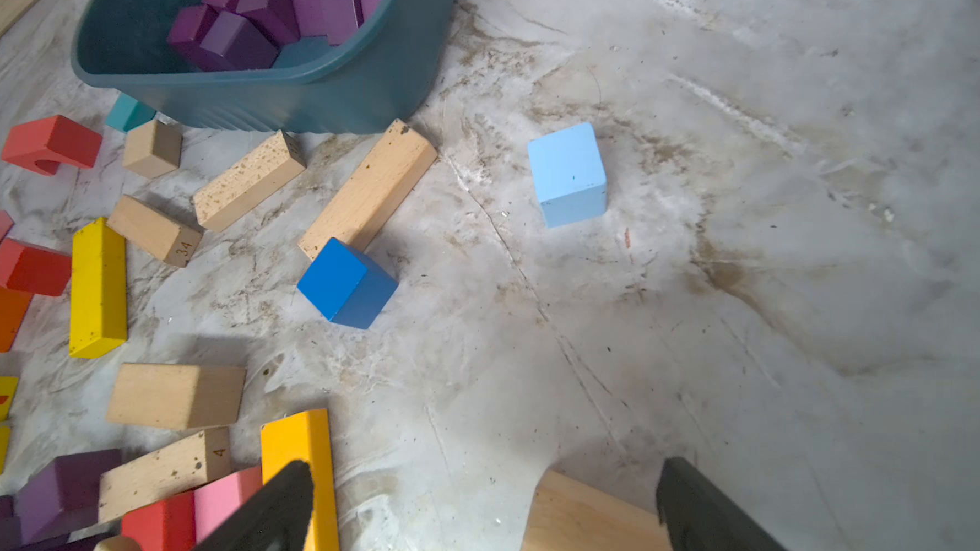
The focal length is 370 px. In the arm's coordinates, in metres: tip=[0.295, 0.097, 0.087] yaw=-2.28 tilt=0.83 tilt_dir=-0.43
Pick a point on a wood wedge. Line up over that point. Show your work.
Wood wedge: at (584, 529)
Spot straight below the gripper: (538, 448)
Offset right in the image ≈ 0.019 m
Offset up in the image ≈ -0.019 m
Image right, in the arm's axes = (cos(yaw), sin(yaw)) = (cos(-2.28), sin(-2.28)) = (-0.651, -0.759)
Image up, in the arm's axes = (-sin(yaw), cos(yaw)) = (0.759, -0.651)
Move = offset right · image right + offset up · image up = 0.019 · (-0.651, -0.759) + (-0.019) · (0.759, -0.651) = (-0.027, -0.002) m
New position = tip + move = (0.295, 0.097) + (-0.027, -0.002) = (0.268, 0.095) m
Distance to move = √((-0.027)² + (-0.002)²) = 0.027 m
Lined up before the move (within 0.02 m)? 0.027 ≥ 0.02, so no
